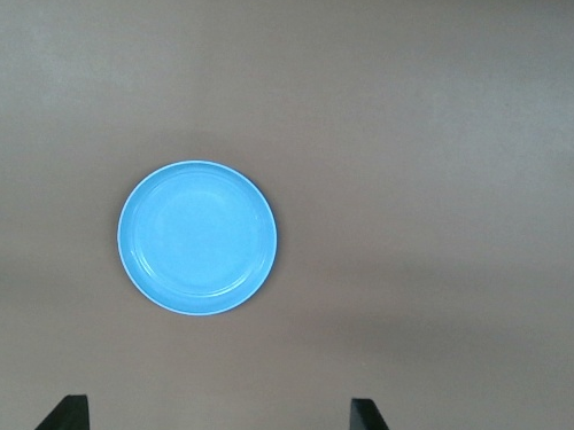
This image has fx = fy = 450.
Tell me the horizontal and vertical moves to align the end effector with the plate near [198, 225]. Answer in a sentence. The offset is 56 millimeters to the left and 37 millimeters up.
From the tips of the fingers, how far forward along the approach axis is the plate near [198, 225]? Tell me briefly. Something like 413 millimeters.
